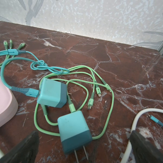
Relative to my gripper, is the teal cube-shaped plastic charger plug near (74,131) on the left or the right? left
distance from camera to the teal cube-shaped plastic charger plug near (74,131) (cm)? Roughly is fine. ~13 centimetres
